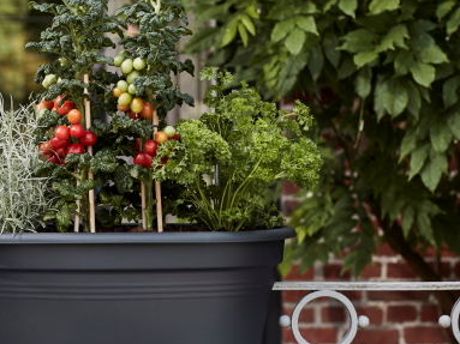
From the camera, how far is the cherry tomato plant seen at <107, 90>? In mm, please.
1571 mm, roughly.
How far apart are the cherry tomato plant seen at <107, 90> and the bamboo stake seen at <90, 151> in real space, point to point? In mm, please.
I'd say 105 mm.
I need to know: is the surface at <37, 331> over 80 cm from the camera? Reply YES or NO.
YES
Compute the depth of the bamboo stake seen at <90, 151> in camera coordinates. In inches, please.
Roughly 59.7 in from the viewpoint.
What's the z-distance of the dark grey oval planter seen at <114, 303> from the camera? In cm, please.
Estimated at 144.0 cm.
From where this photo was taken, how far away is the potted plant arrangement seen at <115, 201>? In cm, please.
I'd say 152.6 cm.
